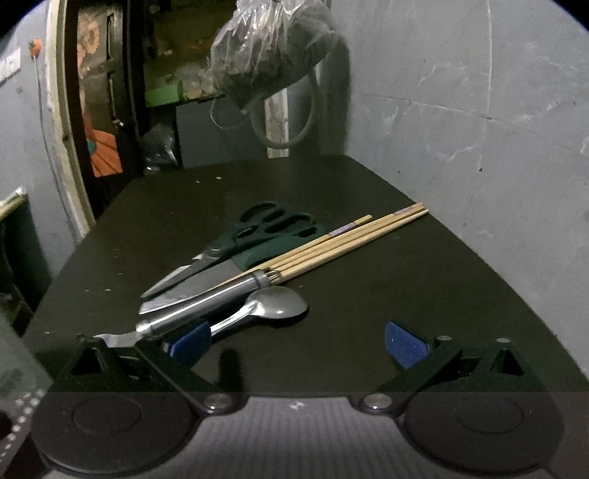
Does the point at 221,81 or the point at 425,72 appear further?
the point at 221,81

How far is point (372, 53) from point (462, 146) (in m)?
0.265

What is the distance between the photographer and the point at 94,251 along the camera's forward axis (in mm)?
271

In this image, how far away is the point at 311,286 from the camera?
22.2cm

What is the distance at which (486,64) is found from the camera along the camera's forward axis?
172 mm

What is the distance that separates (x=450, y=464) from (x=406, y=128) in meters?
0.407

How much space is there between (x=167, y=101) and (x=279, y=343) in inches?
77.39

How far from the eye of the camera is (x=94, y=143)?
1.231 metres

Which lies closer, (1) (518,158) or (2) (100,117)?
(1) (518,158)

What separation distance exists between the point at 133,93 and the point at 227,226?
5.175 ft

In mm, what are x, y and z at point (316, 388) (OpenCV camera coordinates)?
(11, 78, 147)

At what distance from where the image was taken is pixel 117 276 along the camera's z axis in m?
0.233

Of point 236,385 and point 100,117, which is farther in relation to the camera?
point 100,117

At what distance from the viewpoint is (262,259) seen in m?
0.241

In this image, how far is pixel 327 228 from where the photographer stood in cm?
30.0

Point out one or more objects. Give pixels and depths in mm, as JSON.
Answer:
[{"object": "utensils", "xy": [235, 284], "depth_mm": 194}]

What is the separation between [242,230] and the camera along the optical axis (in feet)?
0.911

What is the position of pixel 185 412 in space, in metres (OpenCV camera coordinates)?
(-0.025, 0.034, 0.049)
